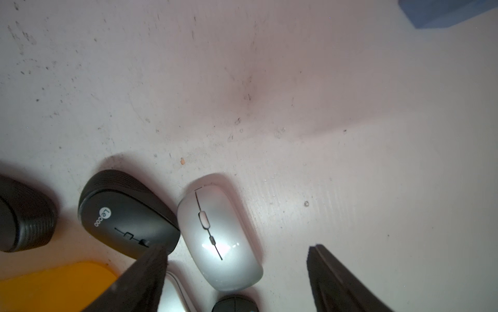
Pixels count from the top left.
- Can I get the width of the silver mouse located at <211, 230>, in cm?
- Just about 5.6 cm.
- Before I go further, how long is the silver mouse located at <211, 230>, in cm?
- It comes to about 10.8 cm.
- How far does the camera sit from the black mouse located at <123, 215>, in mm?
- I'd estimate 153 mm.
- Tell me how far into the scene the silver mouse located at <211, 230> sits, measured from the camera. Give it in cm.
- Around 16.3 cm.
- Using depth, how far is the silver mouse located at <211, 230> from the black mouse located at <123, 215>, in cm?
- Just about 7.8 cm.
